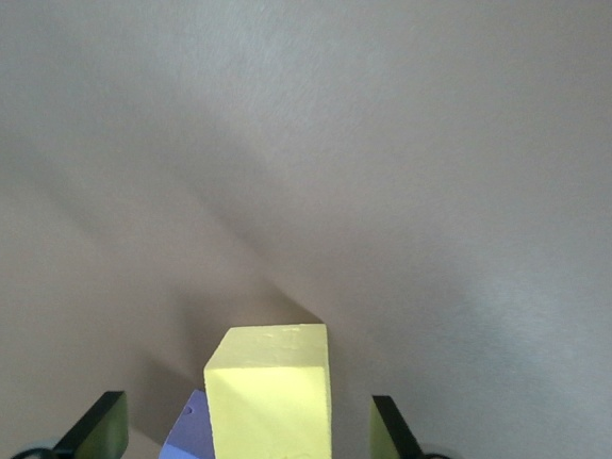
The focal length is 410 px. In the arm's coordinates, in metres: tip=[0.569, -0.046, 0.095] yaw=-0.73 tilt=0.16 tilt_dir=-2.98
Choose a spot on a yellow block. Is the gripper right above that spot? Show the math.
Yellow block: at (267, 378)
Going straight down, the gripper lands at: (265, 357)
Offset right in the image ≈ 0.002 m
Offset up in the image ≈ -0.008 m
Image right, in the arm's axes = (cos(yaw), sin(yaw)) = (cos(-0.73), sin(-0.73)) = (0.745, -0.667)
Image up, in the arm's axes = (-sin(yaw), cos(yaw)) = (0.667, 0.745)
Move = offset right × image right + offset up × image up = 0.002 × (0.745, -0.667) + (-0.008) × (0.667, 0.745) = (-0.004, -0.007) m
Target = tip + move = (0.569, -0.046) + (-0.004, -0.007) = (0.565, -0.053) m
Length of the move = √((-0.004)² + (-0.007)²) = 0.008 m
Lined up (within 0.02 m)? 0.008 < 0.02, so yes
